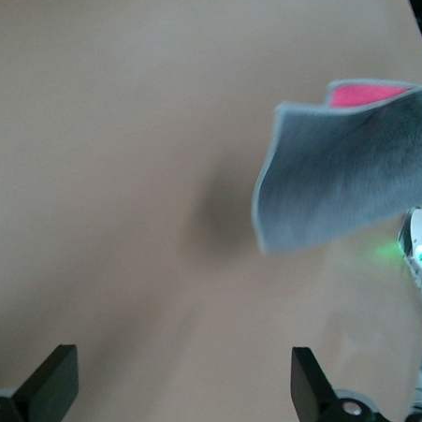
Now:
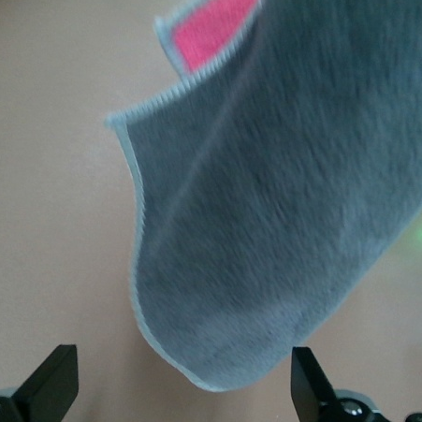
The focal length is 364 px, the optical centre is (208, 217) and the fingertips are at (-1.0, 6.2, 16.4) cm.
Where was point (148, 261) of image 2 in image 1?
[269, 180]
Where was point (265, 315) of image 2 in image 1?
[311, 225]
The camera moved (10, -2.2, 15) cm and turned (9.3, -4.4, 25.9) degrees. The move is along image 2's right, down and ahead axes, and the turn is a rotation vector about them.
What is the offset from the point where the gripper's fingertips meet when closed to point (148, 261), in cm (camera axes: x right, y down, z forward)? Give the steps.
Same point in image 1: (269, 180)
Lens distortion: small
Without the rotation = (269, 180) rotated by (-9.3, 4.4, -25.9) degrees = (287, 208)
Parallax in x = 287 - 148 = 139 px
Pixels from centre = 287 - 208 = 79 px
Depth = (focal length * move right - pixels from centre * move ahead) / parallax = (364 * 10 - 79 * 15) / 139 = (3640 - 1185) / 139 = 2455 / 139 = 17.7 cm
Right of the camera = (x - centre x) * depth / focal length = (148 - 208) * 17.7 / 364 = -2.9 cm
Down from the camera = (y - centre y) * depth / focal length = (261 - 217) * 17.7 / 364 = 2.1 cm
Offset = (right, down, depth) - fingertips = (-2.9, 2.1, 17.7) - (-1.0, 6.2, 16.4) = (-1.9, -4.1, 1.3) cm
Would the fingertips close on that exact spot? no
